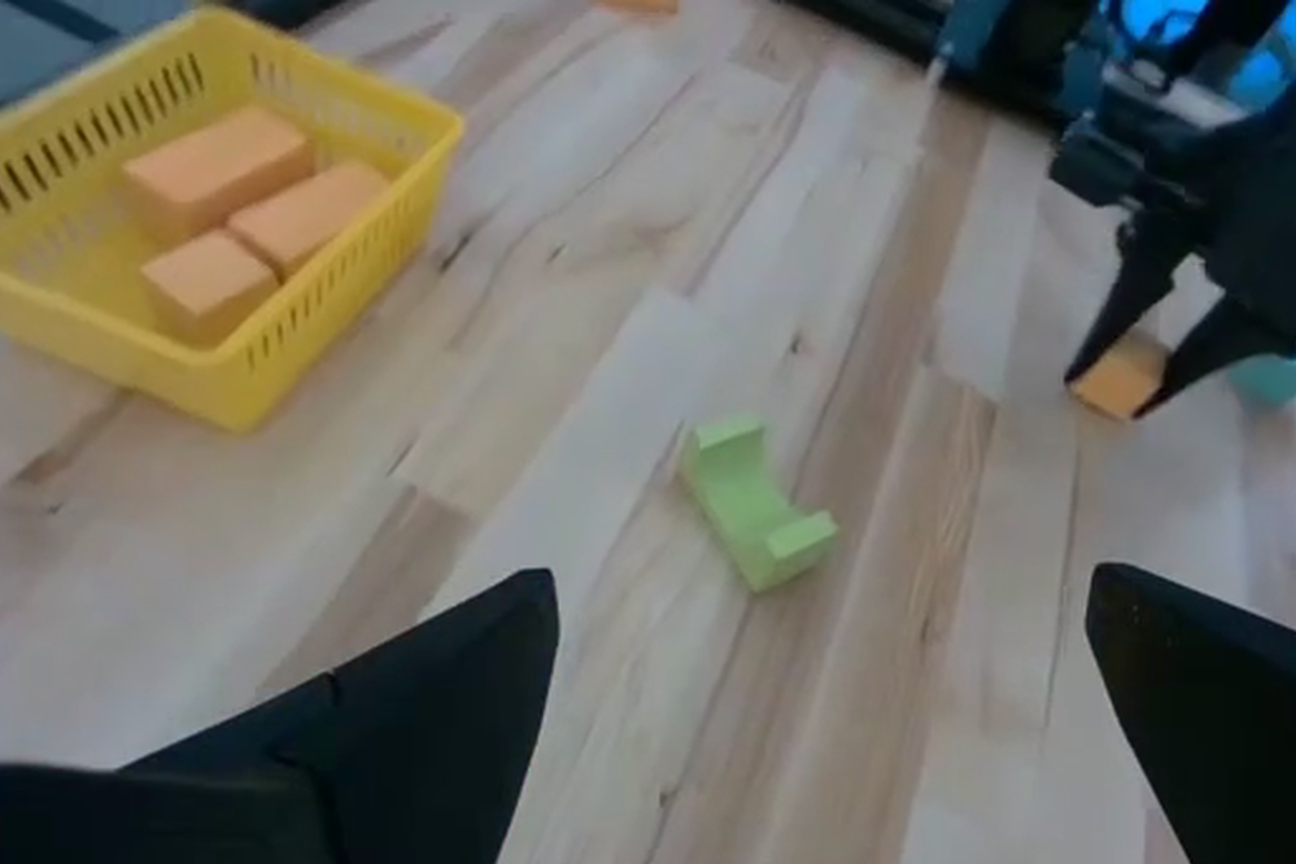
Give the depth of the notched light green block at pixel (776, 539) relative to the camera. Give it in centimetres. 28.9cm or so.
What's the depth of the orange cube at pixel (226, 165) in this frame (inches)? Around 12.2in.
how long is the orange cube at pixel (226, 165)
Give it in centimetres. 6.5cm end to end.
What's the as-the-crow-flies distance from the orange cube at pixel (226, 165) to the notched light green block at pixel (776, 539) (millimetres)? The distance is about 253mm.
